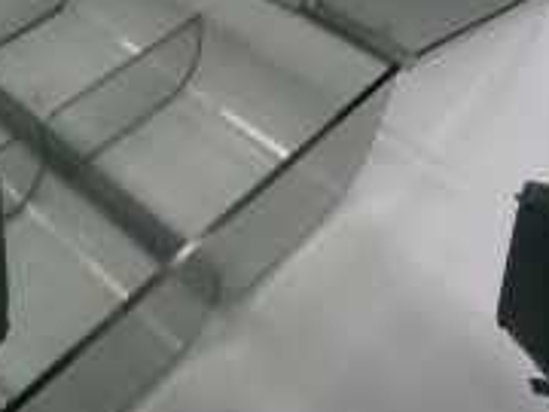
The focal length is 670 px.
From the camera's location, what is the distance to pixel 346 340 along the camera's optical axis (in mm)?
166

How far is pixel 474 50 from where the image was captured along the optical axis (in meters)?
0.23

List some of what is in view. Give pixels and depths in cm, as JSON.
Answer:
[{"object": "box", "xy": [1, 83], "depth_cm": 20.1}]

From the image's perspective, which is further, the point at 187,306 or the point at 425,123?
the point at 425,123

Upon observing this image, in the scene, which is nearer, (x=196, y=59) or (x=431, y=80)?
(x=196, y=59)

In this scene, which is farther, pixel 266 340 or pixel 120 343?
pixel 266 340

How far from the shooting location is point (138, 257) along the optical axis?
0.556ft

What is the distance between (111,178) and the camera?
18.3 centimetres

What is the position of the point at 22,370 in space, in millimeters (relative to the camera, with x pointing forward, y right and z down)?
(150, -59, 39)

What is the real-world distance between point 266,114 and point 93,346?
0.10 m

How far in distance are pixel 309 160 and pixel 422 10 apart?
12.5 cm

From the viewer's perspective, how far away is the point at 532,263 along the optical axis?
9.6 centimetres

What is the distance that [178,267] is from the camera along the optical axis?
119 mm

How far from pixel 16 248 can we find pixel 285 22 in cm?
9.1

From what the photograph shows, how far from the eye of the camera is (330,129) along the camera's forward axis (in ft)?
0.47

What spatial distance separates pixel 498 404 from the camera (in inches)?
6.36

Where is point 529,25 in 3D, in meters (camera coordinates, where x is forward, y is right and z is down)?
(0.245, 0.088, -0.064)

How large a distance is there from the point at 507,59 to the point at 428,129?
0.05 metres
